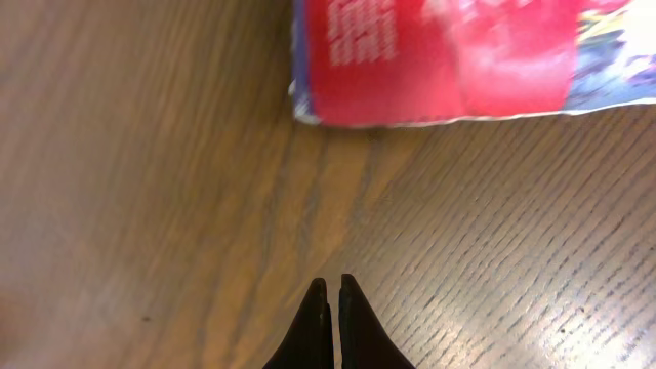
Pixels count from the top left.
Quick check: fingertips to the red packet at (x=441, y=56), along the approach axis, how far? About 40mm along the axis.
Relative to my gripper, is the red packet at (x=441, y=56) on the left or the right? Right, I think.
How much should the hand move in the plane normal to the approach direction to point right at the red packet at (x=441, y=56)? Move the gripper 37mm to the right and 64mm up.
